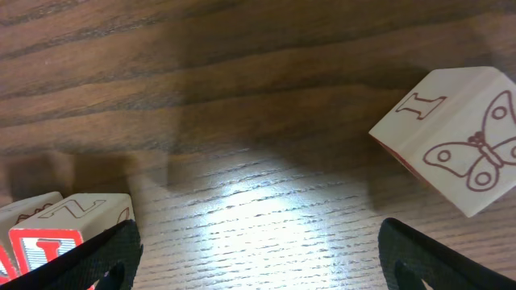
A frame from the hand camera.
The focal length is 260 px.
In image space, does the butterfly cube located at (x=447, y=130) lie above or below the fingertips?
above

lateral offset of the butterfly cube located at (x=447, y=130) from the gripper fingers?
4.9 centimeters right

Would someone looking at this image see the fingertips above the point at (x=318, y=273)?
yes

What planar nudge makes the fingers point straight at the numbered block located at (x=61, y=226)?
6.9 centimeters left, 0.5 centimeters up

